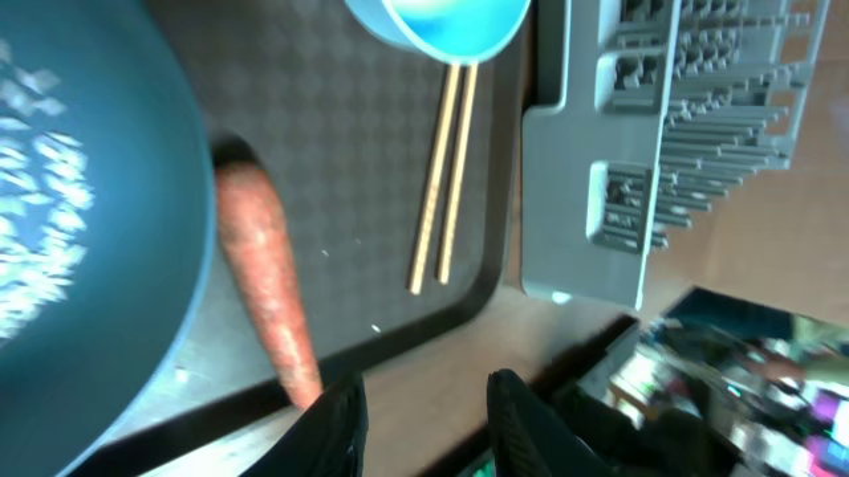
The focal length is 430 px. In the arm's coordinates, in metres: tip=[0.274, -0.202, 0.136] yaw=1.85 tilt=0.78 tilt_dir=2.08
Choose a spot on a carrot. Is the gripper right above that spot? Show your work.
Carrot: pixel (252, 216)
Going straight down, the gripper lands at: (220, 252)
Error right in the picture ≈ 0.012 m
Error up in the picture ≈ 0.015 m
Picture right, in the arm's axes = (cos(yaw), sin(yaw)) = (cos(1.85), sin(1.85)) = (-0.276, 0.961)
Picture up, in the arm's axes = (-sin(yaw), cos(yaw)) = (-0.961, -0.276)
Move = error right * picture right + error up * picture up = 0.012 * (-0.276, 0.961) + 0.015 * (-0.961, -0.276) = (-0.018, 0.007) m
Goal = tip + move = (0.274, -0.202) + (-0.018, 0.007) = (0.256, -0.195) m
Distance to move = sqrt((-0.018)^2 + 0.007^2) = 0.019 m
Lined up (within 0.02 m)? 0.019 < 0.02, so yes
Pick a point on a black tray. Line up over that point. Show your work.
Black tray: pixel (313, 93)
Going straight down, the gripper lands at: (220, 252)
Error right in the picture ≈ 0.055 m
Error up in the picture ≈ 0.066 m
Picture right, in the arm's axes = (cos(yaw), sin(yaw)) = (cos(1.85), sin(1.85)) = (-0.276, 0.961)
Picture up, in the arm's axes = (-sin(yaw), cos(yaw)) = (-0.961, -0.276)
Move = error right * picture right + error up * picture up = 0.055 * (-0.276, 0.961) + 0.066 * (-0.961, -0.276) = (-0.079, 0.035) m
Goal = tip + move = (0.274, -0.202) + (-0.079, 0.035) = (0.195, -0.167) m
Distance to move = sqrt((-0.079)^2 + 0.035^2) = 0.086 m
Already lined up (within 0.02 m)? 0.086 >= 0.02, so no
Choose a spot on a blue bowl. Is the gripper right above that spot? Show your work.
Blue bowl: pixel (458, 31)
Going straight down, the gripper lands at: (220, 252)
Error right in the picture ≈ 0.127 m
Error up in the picture ≈ 0.100 m
Picture right, in the arm's axes = (cos(yaw), sin(yaw)) = (cos(1.85), sin(1.85)) = (-0.276, 0.961)
Picture up, in the arm's axes = (-sin(yaw), cos(yaw)) = (-0.961, -0.276)
Move = error right * picture right + error up * picture up = 0.127 * (-0.276, 0.961) + 0.100 * (-0.961, -0.276) = (-0.131, 0.094) m
Goal = tip + move = (0.274, -0.202) + (-0.131, 0.094) = (0.143, -0.108) m
Distance to move = sqrt((-0.131)^2 + 0.094^2) = 0.161 m
Lined up (within 0.02 m)? 0.161 >= 0.02, so no
